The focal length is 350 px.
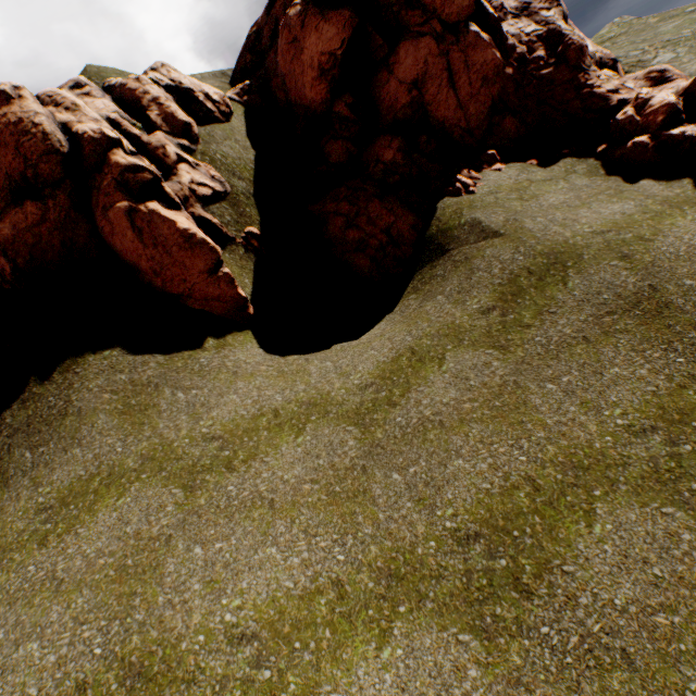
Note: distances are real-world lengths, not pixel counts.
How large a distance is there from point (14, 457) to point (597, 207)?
1383cm

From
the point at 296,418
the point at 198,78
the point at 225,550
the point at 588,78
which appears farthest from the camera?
the point at 198,78

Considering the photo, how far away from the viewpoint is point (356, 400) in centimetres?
685

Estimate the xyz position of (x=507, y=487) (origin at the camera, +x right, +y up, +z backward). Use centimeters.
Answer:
(227, -199, -496)

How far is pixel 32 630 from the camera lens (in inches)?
179

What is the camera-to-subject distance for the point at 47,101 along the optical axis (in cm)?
859

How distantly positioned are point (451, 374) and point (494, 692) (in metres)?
4.23

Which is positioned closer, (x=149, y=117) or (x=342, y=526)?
(x=342, y=526)

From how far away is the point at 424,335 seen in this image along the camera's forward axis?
24.2ft

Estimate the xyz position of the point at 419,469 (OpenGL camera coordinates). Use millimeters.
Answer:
(1136, -1934, -5551)

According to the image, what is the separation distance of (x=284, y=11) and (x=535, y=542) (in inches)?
620

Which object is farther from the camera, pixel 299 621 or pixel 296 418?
pixel 296 418

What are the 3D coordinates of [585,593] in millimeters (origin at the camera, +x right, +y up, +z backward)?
(2755, -2844, -4035)

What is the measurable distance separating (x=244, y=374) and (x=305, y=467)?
2.79m

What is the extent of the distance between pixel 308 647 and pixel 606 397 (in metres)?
5.49

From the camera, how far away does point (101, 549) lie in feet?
17.2

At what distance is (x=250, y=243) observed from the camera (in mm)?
9898

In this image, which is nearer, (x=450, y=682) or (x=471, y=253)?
(x=450, y=682)

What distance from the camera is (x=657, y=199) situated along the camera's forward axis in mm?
7957

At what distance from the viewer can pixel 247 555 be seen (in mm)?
4926

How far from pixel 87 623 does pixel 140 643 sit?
87cm

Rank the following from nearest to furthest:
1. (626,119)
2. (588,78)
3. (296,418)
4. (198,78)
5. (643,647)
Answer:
(643,647) < (296,418) < (626,119) < (588,78) < (198,78)

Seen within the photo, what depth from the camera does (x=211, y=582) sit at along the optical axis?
15.4 feet
